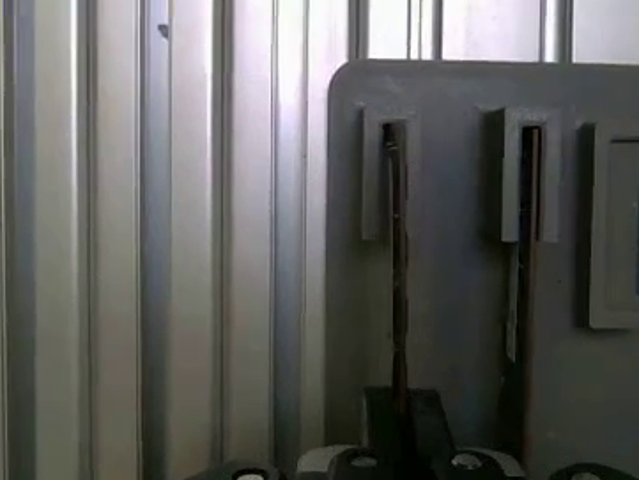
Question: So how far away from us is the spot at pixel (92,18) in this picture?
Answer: 20.2 cm

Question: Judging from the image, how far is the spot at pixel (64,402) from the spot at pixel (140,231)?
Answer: 5.6 cm

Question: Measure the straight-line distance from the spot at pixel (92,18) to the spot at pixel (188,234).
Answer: 6.9 cm

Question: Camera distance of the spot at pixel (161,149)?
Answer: 20.7 cm

